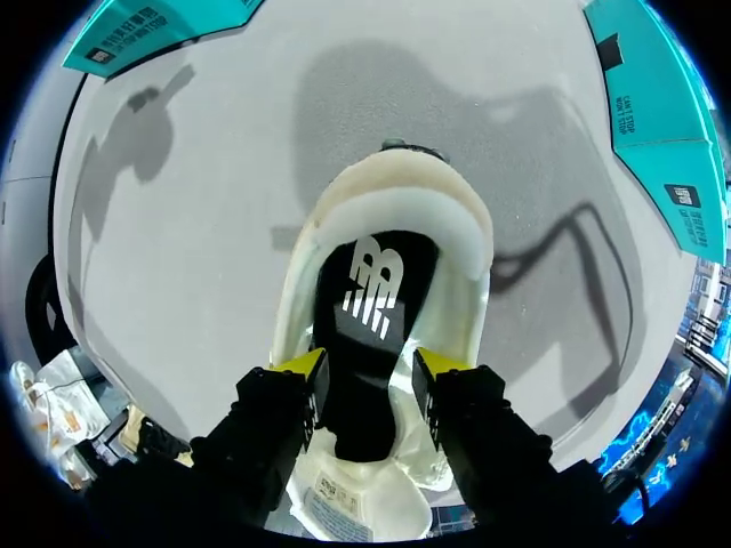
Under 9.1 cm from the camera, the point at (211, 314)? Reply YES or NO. NO
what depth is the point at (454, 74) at 13.8 cm, roughly.
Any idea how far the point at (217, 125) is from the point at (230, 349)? 20.2 cm or so.
